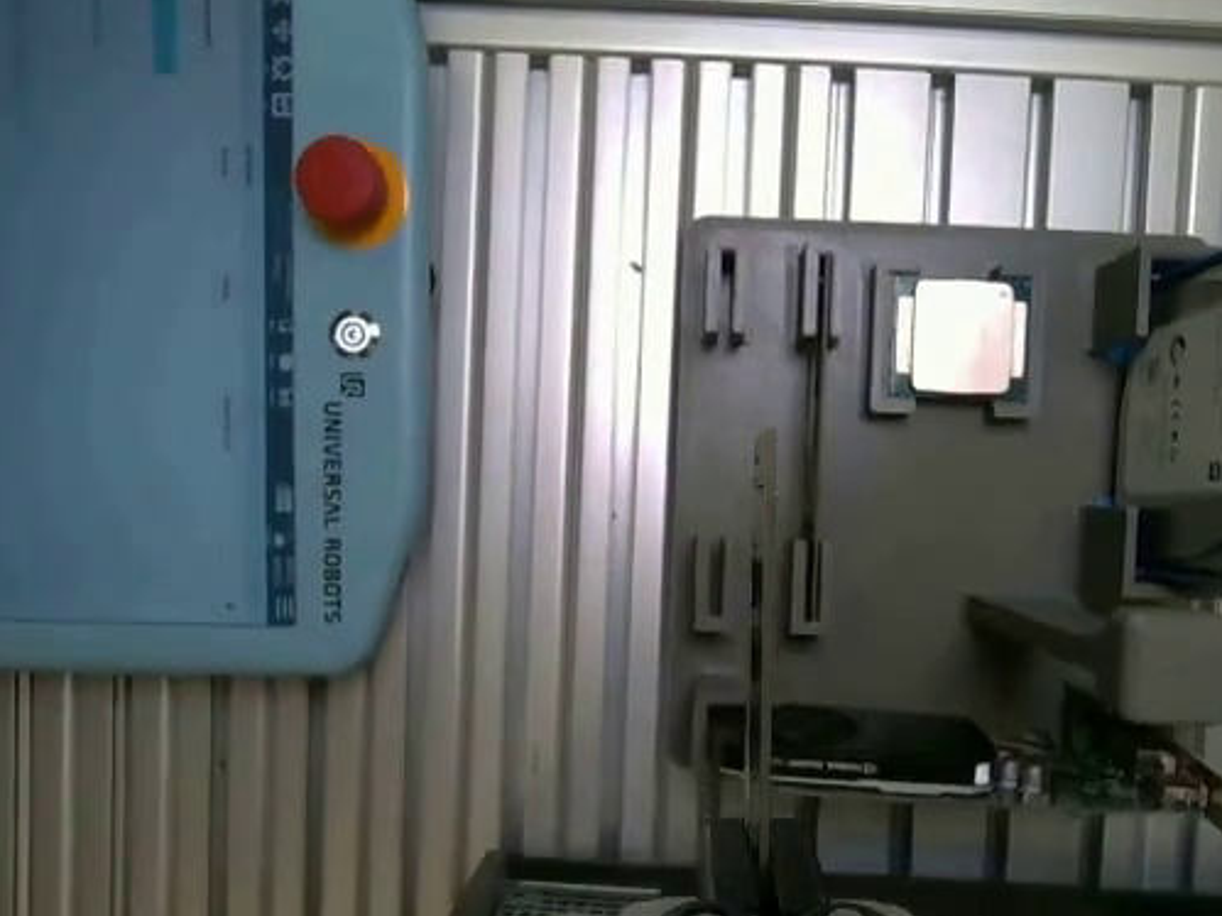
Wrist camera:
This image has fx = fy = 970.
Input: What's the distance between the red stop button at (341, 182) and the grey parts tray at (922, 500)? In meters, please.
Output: 0.239 m
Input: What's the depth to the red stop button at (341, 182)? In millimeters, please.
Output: 319 mm
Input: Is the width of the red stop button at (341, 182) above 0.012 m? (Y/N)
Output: Y
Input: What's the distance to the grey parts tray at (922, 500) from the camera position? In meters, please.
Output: 0.379 m
